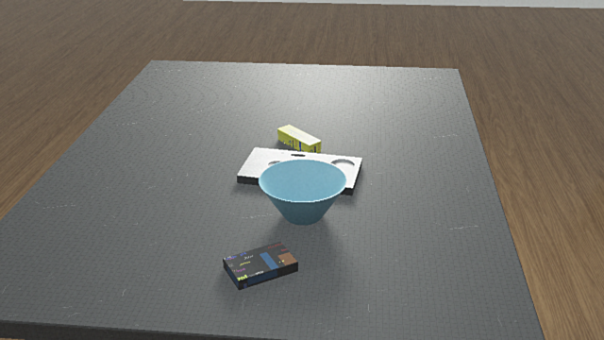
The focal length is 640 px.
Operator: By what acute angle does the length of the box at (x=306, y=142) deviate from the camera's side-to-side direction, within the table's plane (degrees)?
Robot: 50
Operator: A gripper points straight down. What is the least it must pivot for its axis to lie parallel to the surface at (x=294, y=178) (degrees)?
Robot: 30
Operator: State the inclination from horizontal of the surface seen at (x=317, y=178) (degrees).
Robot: 60
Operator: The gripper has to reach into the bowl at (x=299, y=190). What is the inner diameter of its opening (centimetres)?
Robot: 12.8
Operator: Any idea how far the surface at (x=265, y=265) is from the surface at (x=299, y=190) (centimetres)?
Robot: 19.3
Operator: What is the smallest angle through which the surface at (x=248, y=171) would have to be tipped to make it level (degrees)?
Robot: 1
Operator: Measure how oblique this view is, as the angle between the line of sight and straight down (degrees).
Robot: 61
